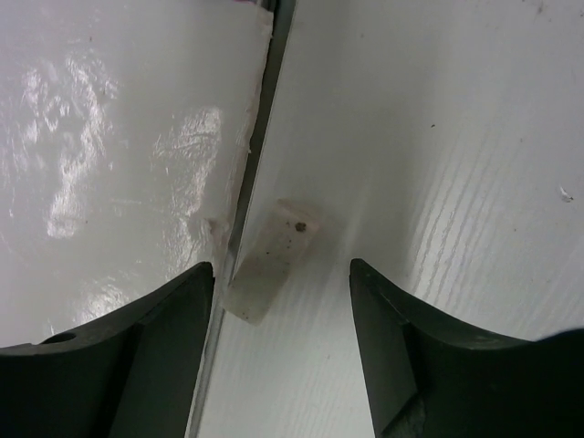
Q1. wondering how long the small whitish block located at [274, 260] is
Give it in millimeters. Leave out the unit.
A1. 56

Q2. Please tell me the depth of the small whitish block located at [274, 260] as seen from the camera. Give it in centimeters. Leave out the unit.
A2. 14.9

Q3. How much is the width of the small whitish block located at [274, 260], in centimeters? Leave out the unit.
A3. 1.9

